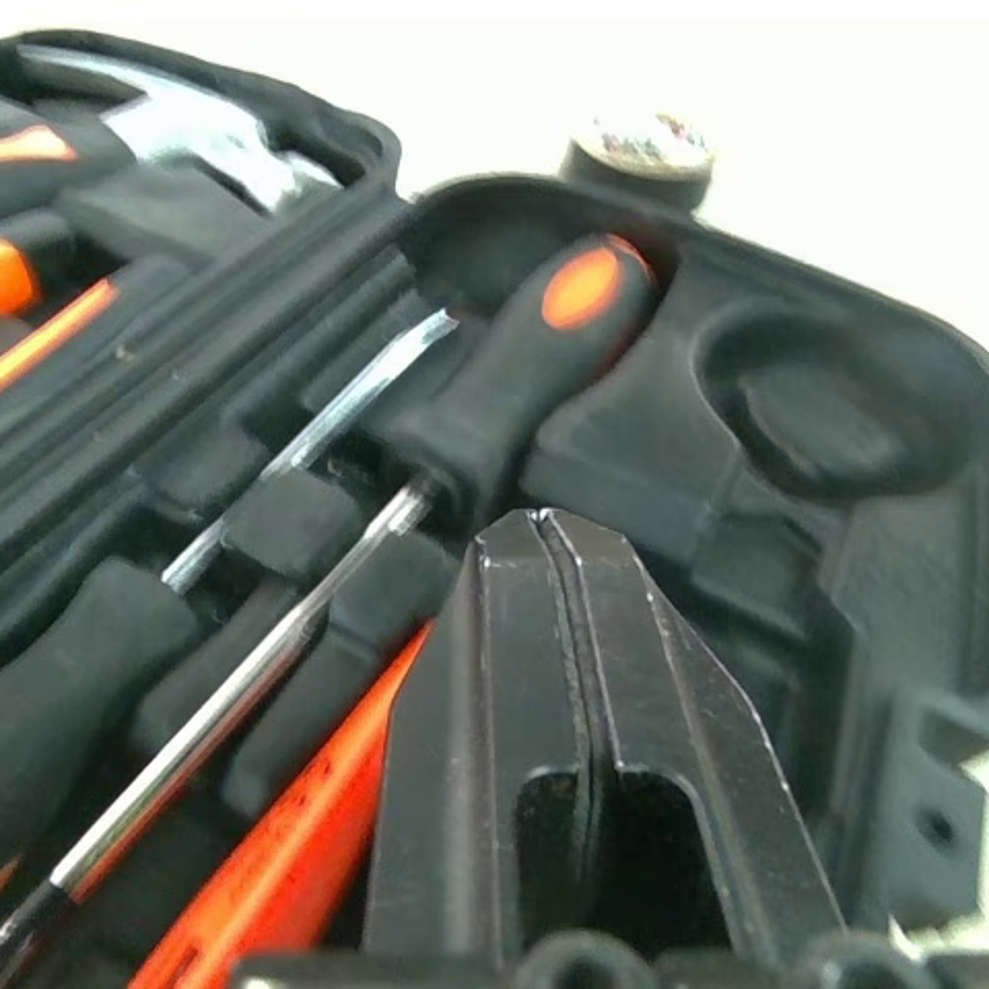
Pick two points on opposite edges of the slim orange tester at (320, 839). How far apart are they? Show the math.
True size ~ 1.3 cm
Endpoints: (275, 802), (358, 870)
Size in the image = sqrt((358 - 275)**2 + (870 - 802)**2) = 107 px
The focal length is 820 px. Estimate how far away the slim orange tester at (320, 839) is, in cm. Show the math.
Distance = focal length * true size / size in the image = 820 * 1.3 / 107 = 10.0 cm
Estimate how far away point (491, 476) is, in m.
0.13
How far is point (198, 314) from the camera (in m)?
0.14
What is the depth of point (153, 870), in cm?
9.8
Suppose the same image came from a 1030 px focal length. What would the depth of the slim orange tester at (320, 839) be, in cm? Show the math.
Distance = focal length * true size / size in the image = 1030 * 1.3 / 107 = 12.5 cm
